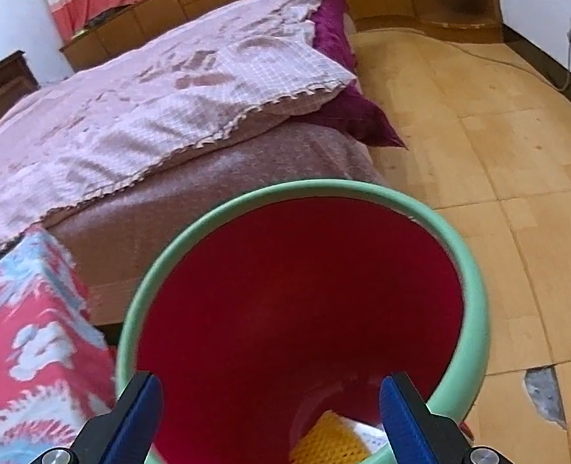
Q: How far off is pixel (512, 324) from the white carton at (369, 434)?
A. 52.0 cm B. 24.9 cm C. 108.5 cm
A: A
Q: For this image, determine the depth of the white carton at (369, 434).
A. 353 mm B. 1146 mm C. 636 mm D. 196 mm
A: A
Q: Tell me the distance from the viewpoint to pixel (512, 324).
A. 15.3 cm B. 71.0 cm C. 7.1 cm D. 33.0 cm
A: B
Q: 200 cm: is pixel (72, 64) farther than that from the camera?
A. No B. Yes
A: B
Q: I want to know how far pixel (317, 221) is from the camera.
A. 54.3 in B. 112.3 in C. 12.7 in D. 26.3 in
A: C
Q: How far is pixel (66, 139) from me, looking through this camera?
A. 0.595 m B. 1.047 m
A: B
